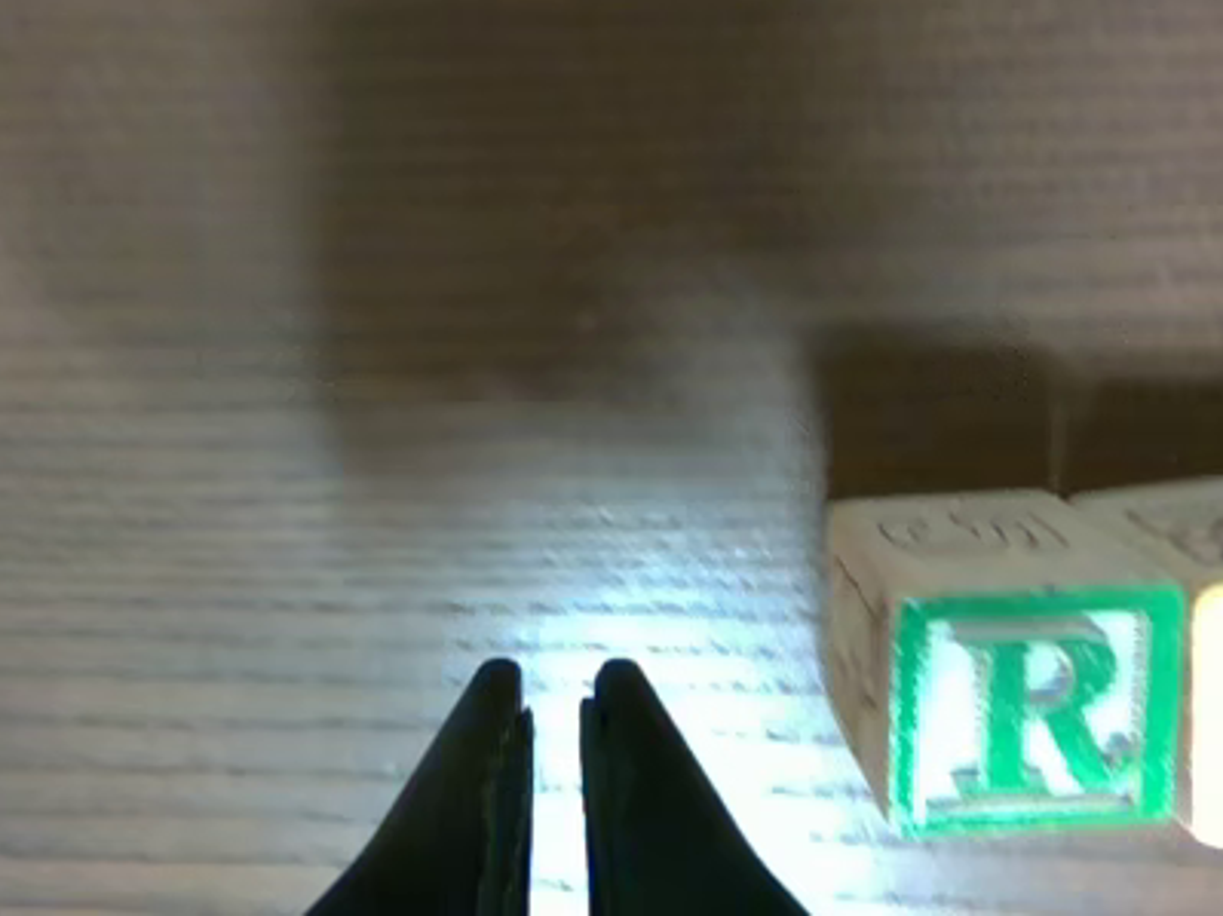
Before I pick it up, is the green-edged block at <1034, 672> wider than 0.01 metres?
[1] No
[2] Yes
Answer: 2
